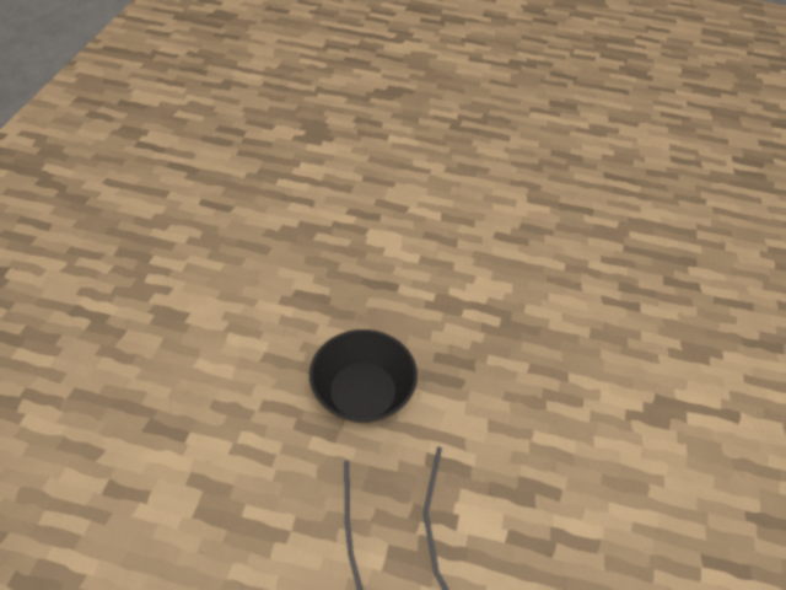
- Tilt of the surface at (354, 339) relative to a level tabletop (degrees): 64
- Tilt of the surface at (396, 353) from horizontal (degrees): 63
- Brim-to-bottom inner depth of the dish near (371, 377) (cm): 2
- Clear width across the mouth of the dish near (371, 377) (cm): 6
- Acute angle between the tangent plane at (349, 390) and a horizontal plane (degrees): 0
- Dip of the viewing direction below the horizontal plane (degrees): 51
